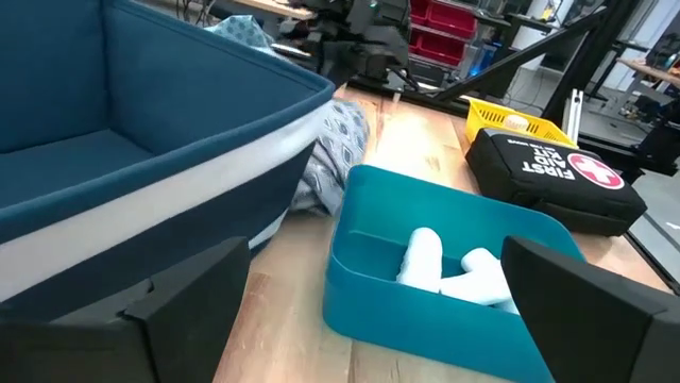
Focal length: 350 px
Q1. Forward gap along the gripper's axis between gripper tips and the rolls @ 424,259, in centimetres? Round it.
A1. It's 14 centimetres.

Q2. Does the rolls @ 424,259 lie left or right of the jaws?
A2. Right!

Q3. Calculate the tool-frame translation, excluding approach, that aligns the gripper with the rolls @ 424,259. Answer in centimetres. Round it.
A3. Shift 5 centimetres to the right and 8 centimetres down.

